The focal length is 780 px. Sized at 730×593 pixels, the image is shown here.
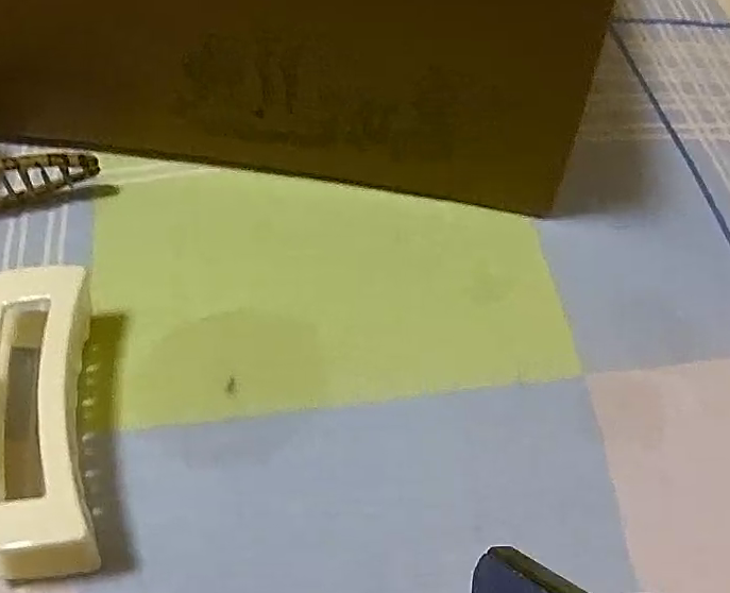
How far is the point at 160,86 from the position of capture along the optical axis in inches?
9.74

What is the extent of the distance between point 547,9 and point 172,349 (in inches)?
5.74

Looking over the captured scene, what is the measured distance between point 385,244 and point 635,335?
0.282 ft

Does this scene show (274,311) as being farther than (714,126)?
No

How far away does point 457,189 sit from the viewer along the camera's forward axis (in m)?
0.26

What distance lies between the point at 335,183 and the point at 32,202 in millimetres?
108

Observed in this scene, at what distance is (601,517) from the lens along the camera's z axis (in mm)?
206

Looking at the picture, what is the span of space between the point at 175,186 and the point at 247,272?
0.05 m

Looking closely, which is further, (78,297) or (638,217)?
(638,217)

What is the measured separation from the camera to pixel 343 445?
0.22 m

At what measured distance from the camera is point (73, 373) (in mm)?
199

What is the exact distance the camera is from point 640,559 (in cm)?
20.0

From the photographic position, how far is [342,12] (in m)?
0.21

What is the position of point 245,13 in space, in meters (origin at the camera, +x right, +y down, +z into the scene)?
(-0.032, -0.082, 0.218)

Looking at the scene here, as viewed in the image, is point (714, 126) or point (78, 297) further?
point (714, 126)

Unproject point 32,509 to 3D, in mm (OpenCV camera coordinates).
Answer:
(-78, 51, 172)

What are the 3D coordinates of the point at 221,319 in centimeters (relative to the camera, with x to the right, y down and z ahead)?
(-4.4, 0.7, 23.8)

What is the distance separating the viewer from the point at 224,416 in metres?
0.22

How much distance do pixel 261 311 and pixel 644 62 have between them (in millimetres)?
208

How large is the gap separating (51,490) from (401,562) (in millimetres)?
91

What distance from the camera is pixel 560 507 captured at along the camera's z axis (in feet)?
0.68
